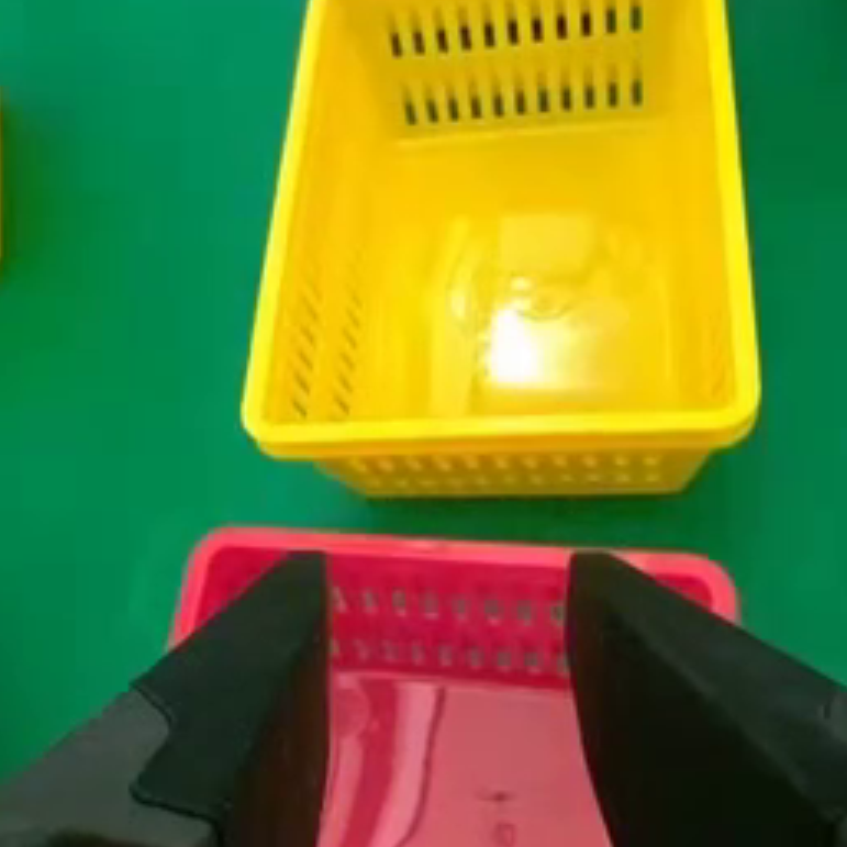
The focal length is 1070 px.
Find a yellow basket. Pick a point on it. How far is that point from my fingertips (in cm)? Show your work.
Where the fingertips would meet: at (447, 614), depth ~ 11.0 cm
Yellow basket: at (505, 334), depth ~ 32.0 cm
Forward = object depth - fingertip depth = 32.0 - 11.0 = 21.0 cm
Right of the fingertips ~ 3.7 cm
Down from the fingertips ~ -4.7 cm
Distance = sqrt(forward**2 + right**2 + down**2) = sqrt(21.0**2 + 3.7**2 + (-4.7)**2) = 21.8 cm
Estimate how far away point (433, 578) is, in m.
0.241
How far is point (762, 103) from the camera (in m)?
0.345
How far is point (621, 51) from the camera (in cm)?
31.9
